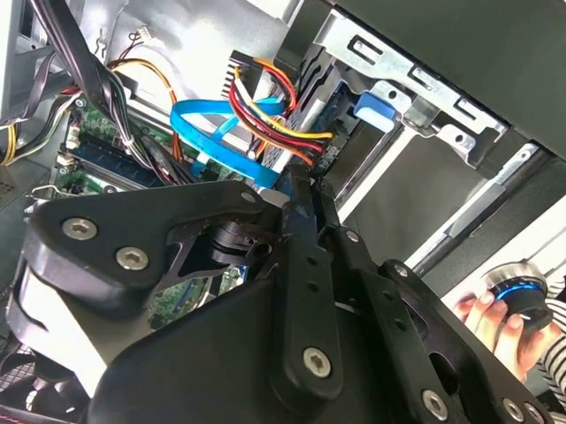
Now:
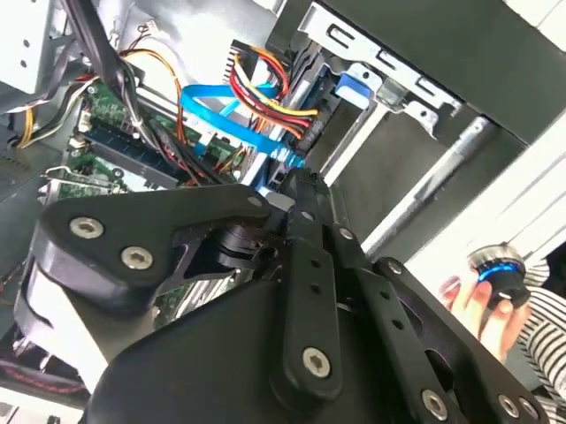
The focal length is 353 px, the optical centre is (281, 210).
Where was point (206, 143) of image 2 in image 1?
[204, 161]
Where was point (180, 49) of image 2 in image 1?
[176, 58]
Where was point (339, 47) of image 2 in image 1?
[362, 62]
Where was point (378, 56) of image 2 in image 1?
[411, 73]
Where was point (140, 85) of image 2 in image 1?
[132, 97]
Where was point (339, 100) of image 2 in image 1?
[357, 121]
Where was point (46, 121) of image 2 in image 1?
[32, 136]
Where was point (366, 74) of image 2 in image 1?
[393, 93]
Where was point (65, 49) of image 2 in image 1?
[45, 60]
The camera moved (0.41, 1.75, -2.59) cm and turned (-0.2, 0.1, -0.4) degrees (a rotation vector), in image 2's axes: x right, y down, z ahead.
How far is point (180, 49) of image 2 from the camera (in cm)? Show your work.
Same point in image 1: (176, 58)
Lens distortion: small
Without the rotation = (176, 58) rotated by (0.2, -0.1, 0.4) degrees = (176, 56)
Shift in y = 56 - 49 = 7 px, too small to triangulate
Estimated depth ≈ 30.5 cm
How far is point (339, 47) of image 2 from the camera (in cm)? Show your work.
Same point in image 1: (362, 62)
Lens distortion: small
Without the rotation = (362, 62) rotated by (0.2, -0.1, 0.4) degrees = (363, 61)
Shift in x = 363 - 339 = 24 px
Pixels from centre = 363 - 281 = 82 px
Depth = (focal length · move right - pixels from centre · move ahead) / shift = (353 · 0.41 - 82 · (-2.59)) / 24 = (144.73 - (-212.38)) / 24 = 357.11 / 24 = 14.9 cm
